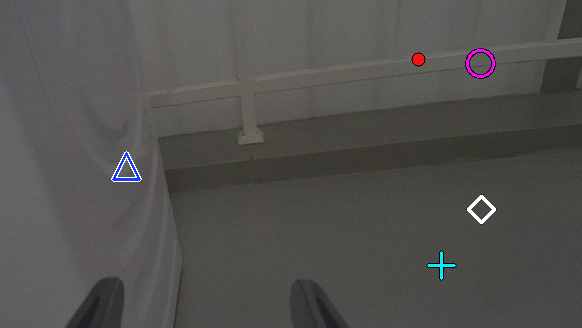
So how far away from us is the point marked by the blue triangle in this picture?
Close to 520 mm.
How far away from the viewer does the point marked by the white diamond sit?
Roughly 1028 mm.
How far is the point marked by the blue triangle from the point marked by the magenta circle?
approx 1065 mm
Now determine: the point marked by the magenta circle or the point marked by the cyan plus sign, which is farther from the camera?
The point marked by the magenta circle is more distant.
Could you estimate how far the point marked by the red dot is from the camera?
I'd estimate 1290 mm.
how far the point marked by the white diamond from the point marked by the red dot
Estimated: 459 mm.
